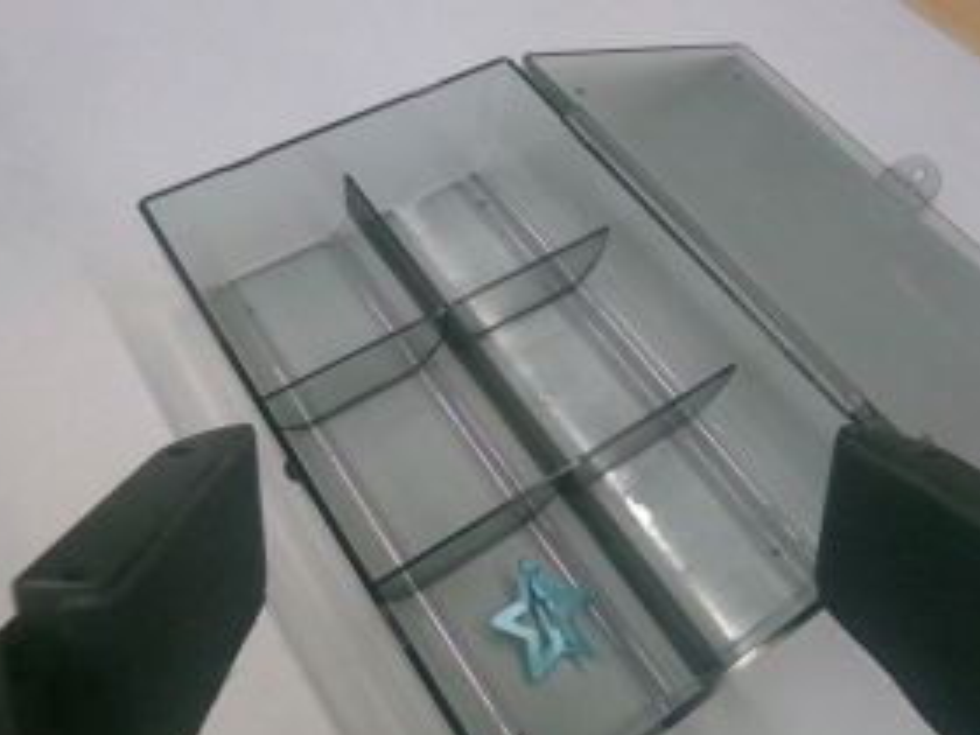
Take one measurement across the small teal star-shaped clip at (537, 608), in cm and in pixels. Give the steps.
Real span: about 2.4 cm
Edge pixels: (518, 582), (571, 656)
Span in pixels = sqrt((571 - 518)^2 + (656 - 582)^2) = 91 px
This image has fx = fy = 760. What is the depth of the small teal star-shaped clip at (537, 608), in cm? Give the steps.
Depth = focal length * real span / span in pixels = 760 * 2.4 / 91 = 20.0 cm
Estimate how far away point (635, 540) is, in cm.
21.5
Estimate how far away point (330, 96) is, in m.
0.295
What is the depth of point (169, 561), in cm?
7.2
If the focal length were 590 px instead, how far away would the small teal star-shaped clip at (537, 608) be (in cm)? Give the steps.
Depth = focal length * real span / span in pixels = 590 * 2.4 / 91 = 15.6 cm
